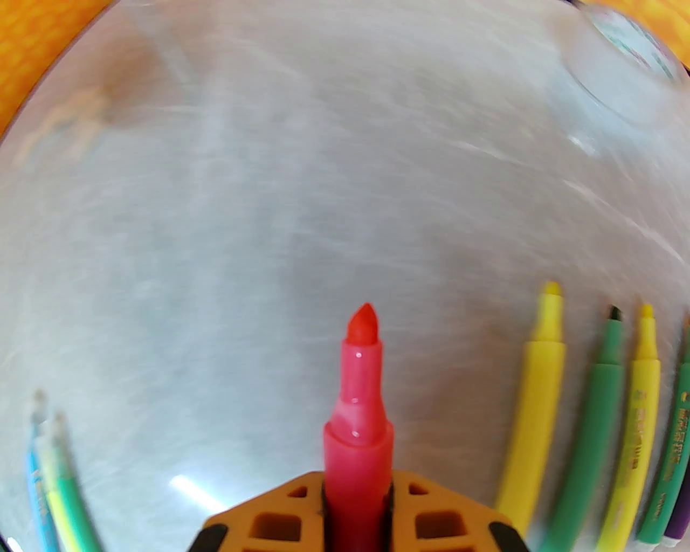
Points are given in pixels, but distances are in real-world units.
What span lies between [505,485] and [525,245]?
0.101 meters

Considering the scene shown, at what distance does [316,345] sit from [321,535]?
0.090m

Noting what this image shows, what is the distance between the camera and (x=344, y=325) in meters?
0.146

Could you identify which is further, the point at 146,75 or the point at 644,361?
the point at 146,75

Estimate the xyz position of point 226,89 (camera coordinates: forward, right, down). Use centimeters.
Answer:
(18.9, -7.7, -13.0)

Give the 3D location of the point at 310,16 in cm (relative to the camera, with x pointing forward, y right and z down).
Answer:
(20.1, -2.8, -20.5)

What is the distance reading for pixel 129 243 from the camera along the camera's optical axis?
6.71 inches

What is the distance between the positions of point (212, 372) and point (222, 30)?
0.257 metres

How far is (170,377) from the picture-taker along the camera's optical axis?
15.0 centimetres

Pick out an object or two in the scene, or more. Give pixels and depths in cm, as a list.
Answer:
- open markers (594, 420): 11.1 cm
- uncapped pink marker (358, 387): 6.7 cm

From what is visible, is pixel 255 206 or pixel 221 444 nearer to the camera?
pixel 221 444

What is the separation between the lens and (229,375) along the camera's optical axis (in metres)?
0.147

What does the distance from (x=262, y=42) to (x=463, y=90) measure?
5.62 inches

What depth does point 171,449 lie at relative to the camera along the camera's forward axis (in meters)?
0.142

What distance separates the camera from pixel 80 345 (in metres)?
0.161

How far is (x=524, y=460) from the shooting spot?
112 millimetres

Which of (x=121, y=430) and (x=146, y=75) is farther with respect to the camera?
(x=146, y=75)

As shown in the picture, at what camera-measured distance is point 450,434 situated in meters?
0.131
